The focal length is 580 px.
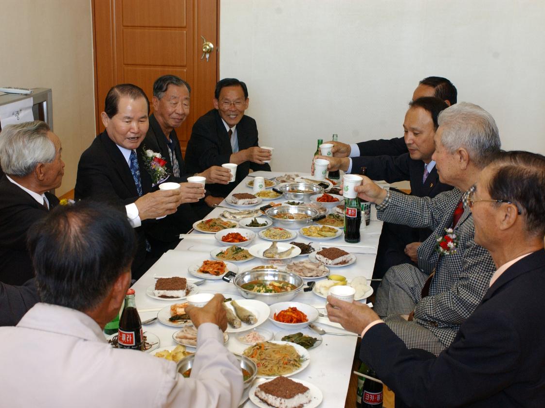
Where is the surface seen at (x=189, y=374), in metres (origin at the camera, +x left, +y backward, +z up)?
(0.24, -1.65, -0.48)

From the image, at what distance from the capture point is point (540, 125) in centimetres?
639

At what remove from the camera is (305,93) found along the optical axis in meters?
6.74

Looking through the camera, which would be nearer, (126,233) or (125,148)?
(126,233)

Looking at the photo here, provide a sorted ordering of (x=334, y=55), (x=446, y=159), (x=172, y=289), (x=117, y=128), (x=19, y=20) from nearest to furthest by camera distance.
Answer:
(x=172, y=289) < (x=446, y=159) < (x=117, y=128) < (x=19, y=20) < (x=334, y=55)

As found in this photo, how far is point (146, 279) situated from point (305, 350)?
882mm

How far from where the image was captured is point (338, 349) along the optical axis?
1893 mm

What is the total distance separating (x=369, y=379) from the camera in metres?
2.56

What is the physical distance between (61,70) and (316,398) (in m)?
5.34

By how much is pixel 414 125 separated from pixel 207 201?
69.9 inches

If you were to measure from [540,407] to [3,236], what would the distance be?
6.71 feet

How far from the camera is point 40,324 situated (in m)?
1.20

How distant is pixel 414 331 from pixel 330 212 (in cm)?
136

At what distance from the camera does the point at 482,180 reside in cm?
175

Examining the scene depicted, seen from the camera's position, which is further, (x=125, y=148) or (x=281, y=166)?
(x=281, y=166)

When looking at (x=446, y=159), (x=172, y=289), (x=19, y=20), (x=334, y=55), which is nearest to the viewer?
(x=172, y=289)

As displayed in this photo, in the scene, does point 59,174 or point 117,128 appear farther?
point 117,128

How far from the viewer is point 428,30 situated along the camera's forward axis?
249 inches

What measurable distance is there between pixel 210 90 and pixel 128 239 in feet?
18.8

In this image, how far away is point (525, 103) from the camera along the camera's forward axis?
6.36 m

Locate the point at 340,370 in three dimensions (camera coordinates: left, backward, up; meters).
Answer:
(-0.20, -1.77, -0.50)

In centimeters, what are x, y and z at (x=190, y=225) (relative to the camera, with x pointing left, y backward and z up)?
(57, -403, -15)

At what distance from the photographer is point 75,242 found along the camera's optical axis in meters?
1.24
